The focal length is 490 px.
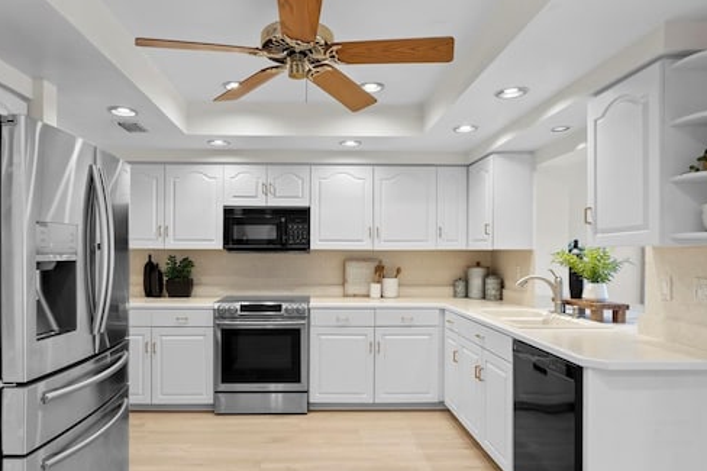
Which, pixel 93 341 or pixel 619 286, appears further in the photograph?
pixel 619 286

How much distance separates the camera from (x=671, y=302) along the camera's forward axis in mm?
2434

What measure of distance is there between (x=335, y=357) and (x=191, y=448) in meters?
1.32

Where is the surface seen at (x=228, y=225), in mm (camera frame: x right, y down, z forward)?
(-1100, -84, 4248)

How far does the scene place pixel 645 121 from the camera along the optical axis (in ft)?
7.06

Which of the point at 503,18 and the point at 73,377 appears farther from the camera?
the point at 503,18

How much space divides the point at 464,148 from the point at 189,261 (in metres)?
2.63

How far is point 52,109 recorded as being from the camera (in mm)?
2523

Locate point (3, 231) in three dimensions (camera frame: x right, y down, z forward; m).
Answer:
(-1.14, -0.01, 1.53)

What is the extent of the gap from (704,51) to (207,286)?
391cm

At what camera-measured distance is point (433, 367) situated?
403 centimetres

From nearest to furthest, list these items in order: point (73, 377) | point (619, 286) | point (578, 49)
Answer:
point (73, 377)
point (578, 49)
point (619, 286)

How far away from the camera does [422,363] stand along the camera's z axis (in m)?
4.03

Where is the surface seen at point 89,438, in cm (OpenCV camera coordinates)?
(-107, 82, 188)

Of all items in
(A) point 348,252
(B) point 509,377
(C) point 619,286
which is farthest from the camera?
(A) point 348,252

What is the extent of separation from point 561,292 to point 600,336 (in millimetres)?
893

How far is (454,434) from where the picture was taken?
3.53 m

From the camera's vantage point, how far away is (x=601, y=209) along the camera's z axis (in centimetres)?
242

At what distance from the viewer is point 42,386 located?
1605 mm

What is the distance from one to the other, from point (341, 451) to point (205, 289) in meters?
2.13

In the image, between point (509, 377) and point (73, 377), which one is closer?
point (73, 377)

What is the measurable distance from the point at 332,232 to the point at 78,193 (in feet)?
8.61

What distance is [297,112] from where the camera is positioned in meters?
3.80
